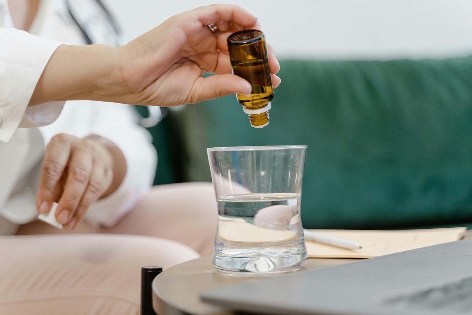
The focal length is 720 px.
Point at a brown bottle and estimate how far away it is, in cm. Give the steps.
Location: (252, 73)
Opposite edges: (245, 30), (262, 127)
Size in pixels = sqrt((262 - 245)**2 + (127 - 30)**2) = 98 px
True size ~ 7.7 cm
Depth = focal length * true size / size in pixels = 720 * 7.7 / 98 = 56.6 cm
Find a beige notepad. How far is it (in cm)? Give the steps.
Location: (382, 241)
Opposite edges: (307, 249), (464, 232)
Size in pixels = sqrt((464 - 307)**2 + (249 - 232)**2) = 158 px
True size ~ 13.1 cm
Depth = focal length * true size / size in pixels = 720 * 13.1 / 158 = 59.7 cm
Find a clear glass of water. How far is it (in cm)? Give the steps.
Location: (258, 208)
Opposite edges: (256, 146), (260, 272)
Size in pixels = sqrt((260 - 256)**2 + (272 - 146)**2) = 126 px
True size ~ 8.7 cm
Depth = focal length * true size / size in pixels = 720 * 8.7 / 126 = 49.7 cm
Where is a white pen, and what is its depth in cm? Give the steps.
Location: (330, 240)
Opposite edges: (303, 233), (361, 247)
Size in pixels = sqrt((361 - 303)**2 + (247 - 233)**2) = 60 px
True size ~ 4.9 cm
Depth = focal length * true size / size in pixels = 720 * 4.9 / 60 = 58.8 cm
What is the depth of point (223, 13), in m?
0.605
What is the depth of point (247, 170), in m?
0.493
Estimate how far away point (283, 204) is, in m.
0.501
